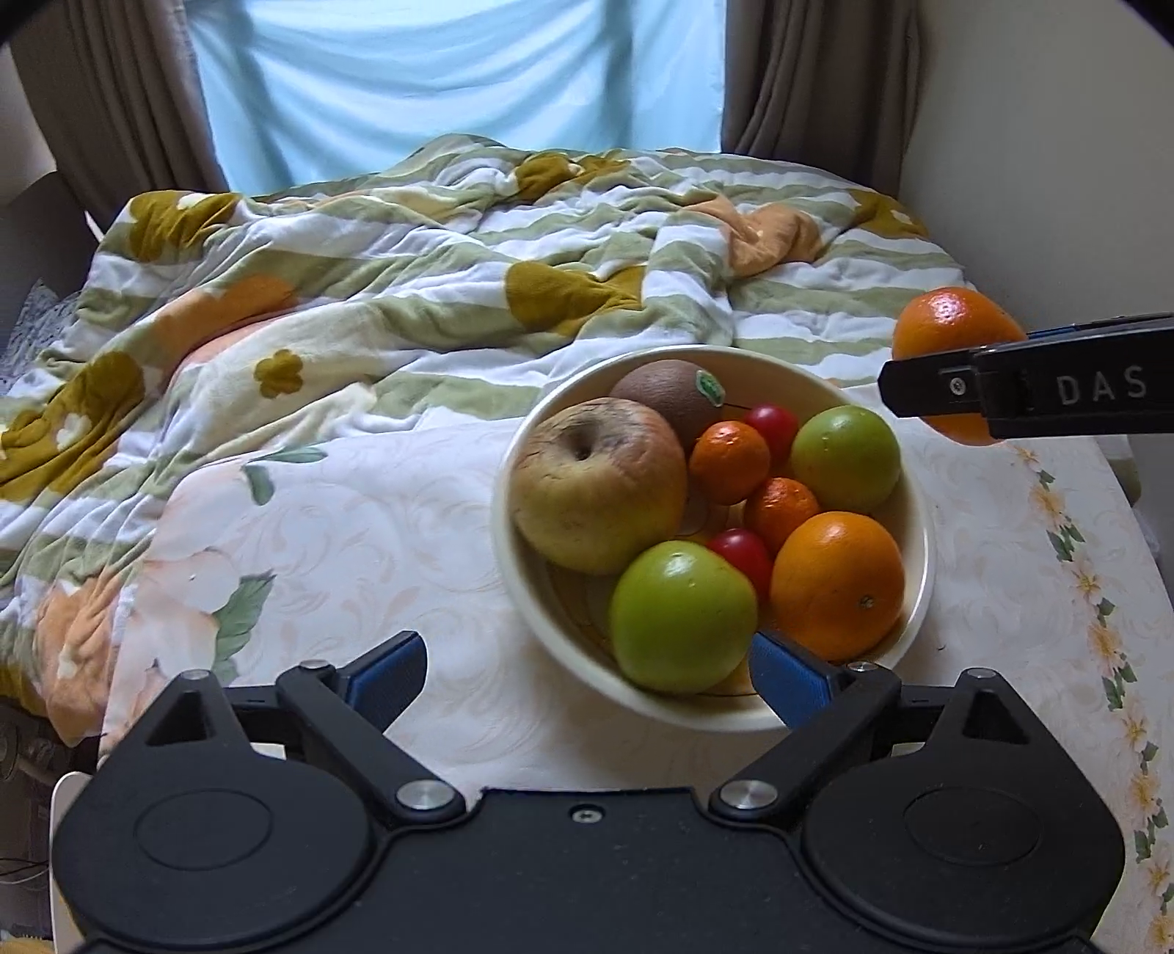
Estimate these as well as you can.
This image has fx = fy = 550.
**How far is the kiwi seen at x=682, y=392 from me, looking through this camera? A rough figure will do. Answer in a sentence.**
The camera sees the kiwi seen at x=682, y=392 at a depth of 24cm.

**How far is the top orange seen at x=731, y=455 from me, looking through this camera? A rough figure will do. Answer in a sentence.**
The camera sees the top orange seen at x=731, y=455 at a depth of 22cm.

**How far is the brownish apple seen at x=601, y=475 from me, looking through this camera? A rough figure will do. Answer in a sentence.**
The camera sees the brownish apple seen at x=601, y=475 at a depth of 19cm.

